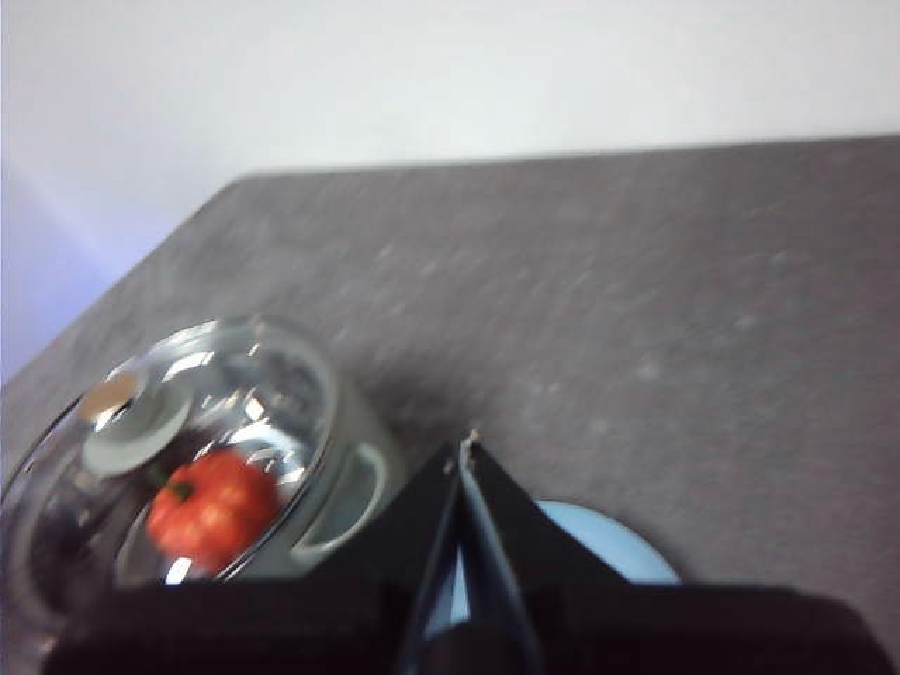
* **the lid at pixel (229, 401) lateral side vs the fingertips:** left
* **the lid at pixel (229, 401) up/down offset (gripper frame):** down by 0.16 metres
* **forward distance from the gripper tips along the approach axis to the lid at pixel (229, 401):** 0.34 metres
